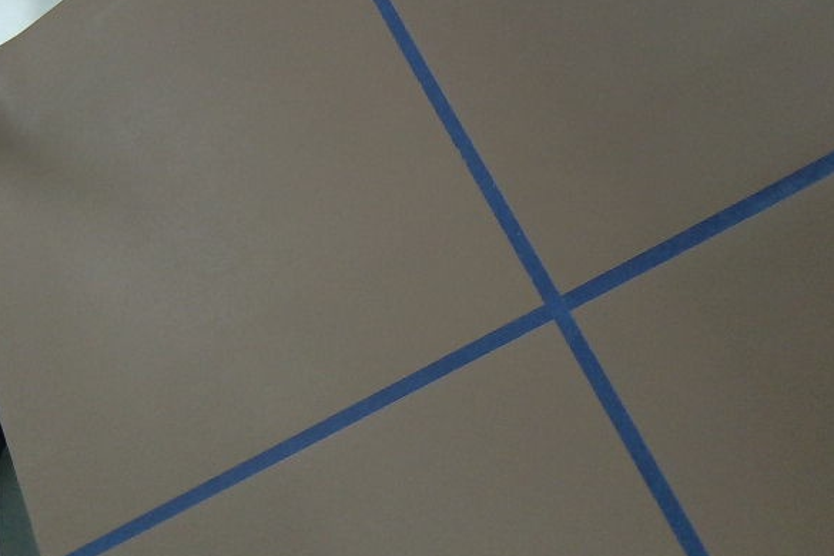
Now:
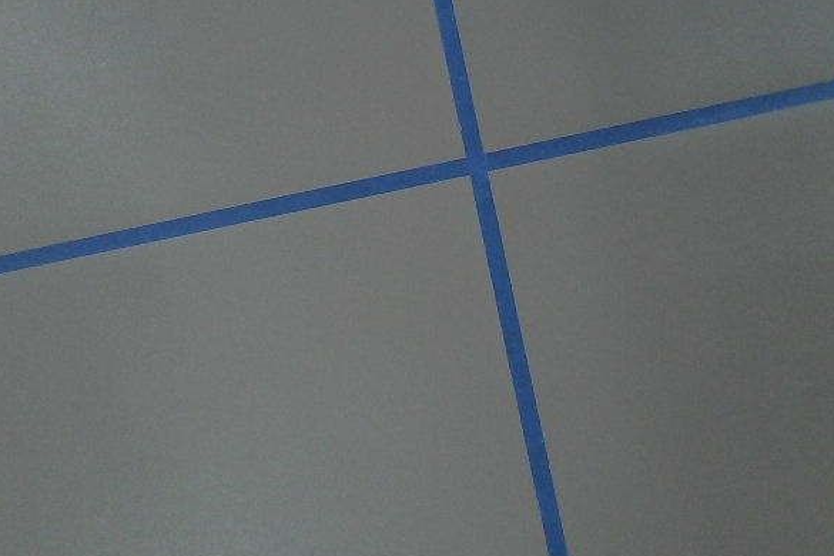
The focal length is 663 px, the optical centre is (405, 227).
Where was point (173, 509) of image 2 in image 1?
out of view
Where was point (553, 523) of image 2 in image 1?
out of view
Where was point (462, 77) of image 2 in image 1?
[519, 232]
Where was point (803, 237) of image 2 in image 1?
out of view
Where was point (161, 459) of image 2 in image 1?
out of view
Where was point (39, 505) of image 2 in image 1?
out of view
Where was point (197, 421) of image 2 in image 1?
out of view
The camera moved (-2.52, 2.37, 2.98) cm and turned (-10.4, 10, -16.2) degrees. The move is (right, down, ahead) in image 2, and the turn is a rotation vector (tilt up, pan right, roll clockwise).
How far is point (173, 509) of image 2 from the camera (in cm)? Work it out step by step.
Match in image 1: out of view, so can't triangulate
Depth ≈ 36.9 cm
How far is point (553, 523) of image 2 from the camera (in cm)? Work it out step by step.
Match in image 1: out of view, so can't triangulate
Depth ≈ 35.2 cm
